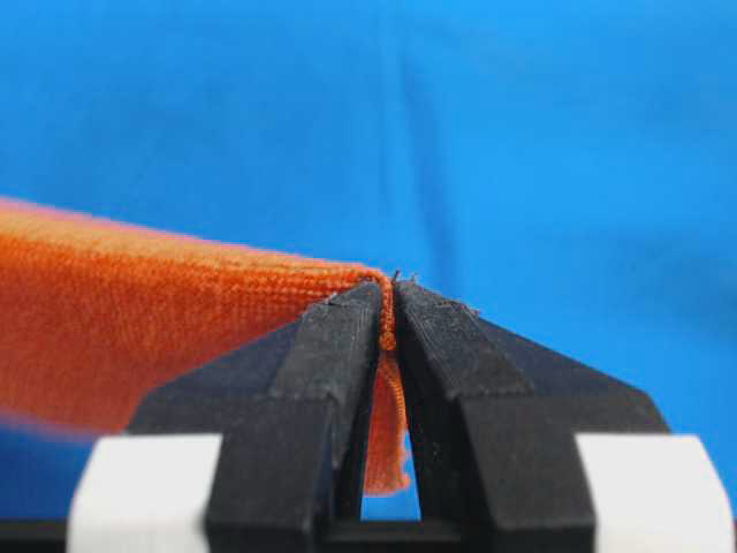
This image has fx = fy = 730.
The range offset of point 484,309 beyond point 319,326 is 23.8 centimetres.
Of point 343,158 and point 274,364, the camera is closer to point 274,364.
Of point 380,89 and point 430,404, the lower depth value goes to point 430,404.
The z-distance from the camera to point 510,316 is 36.2 centimetres.
